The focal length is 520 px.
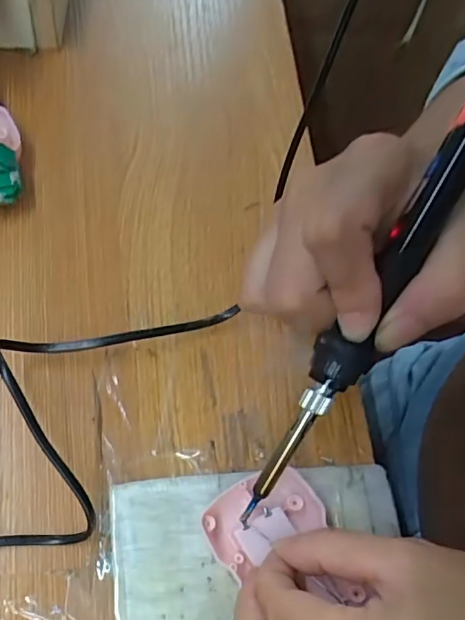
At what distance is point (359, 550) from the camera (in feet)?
0.626

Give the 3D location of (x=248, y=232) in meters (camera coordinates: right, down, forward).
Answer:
(0.005, -0.039, 0.347)

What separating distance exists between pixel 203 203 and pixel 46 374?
0.146m

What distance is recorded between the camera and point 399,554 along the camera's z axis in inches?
7.19

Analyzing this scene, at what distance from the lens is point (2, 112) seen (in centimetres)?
34.8

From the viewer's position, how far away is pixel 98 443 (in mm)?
263

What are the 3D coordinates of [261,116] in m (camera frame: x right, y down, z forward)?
(0.012, -0.113, 0.398)

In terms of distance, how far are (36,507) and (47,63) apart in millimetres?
312

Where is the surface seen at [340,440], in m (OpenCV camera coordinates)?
(0.056, 0.072, 0.285)

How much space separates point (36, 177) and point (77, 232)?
0.047 m

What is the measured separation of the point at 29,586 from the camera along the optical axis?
0.706 ft

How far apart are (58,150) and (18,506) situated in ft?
0.765

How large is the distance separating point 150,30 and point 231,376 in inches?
10.97

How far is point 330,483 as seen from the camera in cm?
26.4

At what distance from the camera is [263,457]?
268 millimetres

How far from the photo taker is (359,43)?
120.3cm

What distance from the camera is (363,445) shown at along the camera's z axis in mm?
286

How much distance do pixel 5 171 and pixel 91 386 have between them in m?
0.144
